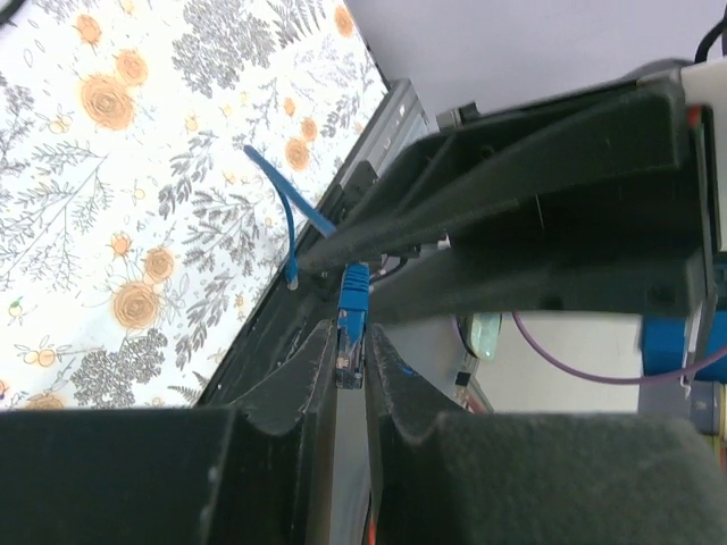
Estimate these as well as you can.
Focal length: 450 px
1. From the camera's point of view, which is nearer: the spot at (633,185) or the spot at (158,309)?
A) the spot at (158,309)
B) the spot at (633,185)
B)
2. The spot at (491,353) vs the spot at (224,38): is the first one farther from the camera?
A) Yes
B) No
A)
3. Compare the spot at (416,179) with the spot at (208,249): which one is closer to the camera?
A) the spot at (208,249)
B) the spot at (416,179)
B)
4. What's the camera depth reading for the spot at (368,470)?
A) 140.3 cm
B) 66.1 cm
B)
5. How far do you reckon the spot at (416,179) is from the spot at (158,309)?
A) 48.5 cm
B) 30.7 cm
C) 76.6 cm
B)
6. Report the point-to-point distance between the spot at (368,470) and the spot at (491,353).
A) 21.0 cm
B) 35.5 cm
B)
